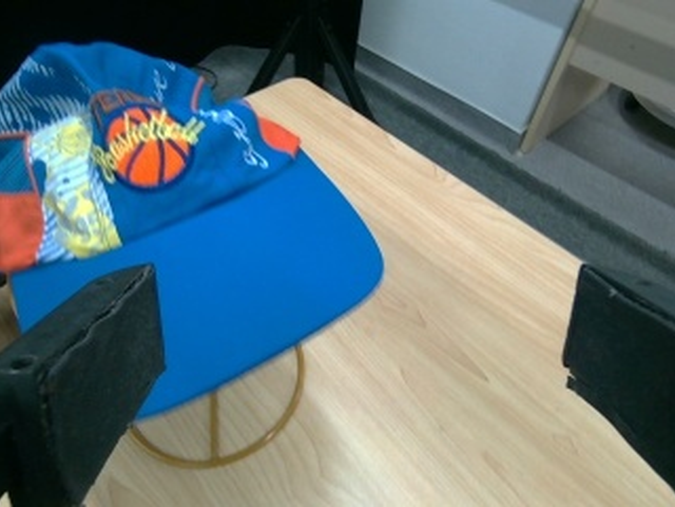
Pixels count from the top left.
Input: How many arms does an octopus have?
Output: Eight arms
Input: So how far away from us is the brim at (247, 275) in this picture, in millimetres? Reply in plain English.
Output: Depth: 163 mm.
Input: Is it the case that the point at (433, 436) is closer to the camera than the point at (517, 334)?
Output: Yes.
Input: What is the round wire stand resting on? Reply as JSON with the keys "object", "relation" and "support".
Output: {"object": "round wire stand", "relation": "on", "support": "wooden table"}
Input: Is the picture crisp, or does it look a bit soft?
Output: It looks a bit soft, with fine details slightly blurred.
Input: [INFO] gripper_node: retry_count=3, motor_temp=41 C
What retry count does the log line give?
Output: The log line gives a retry count of 3.
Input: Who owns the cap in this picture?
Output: The photo can't show who owns the cap.
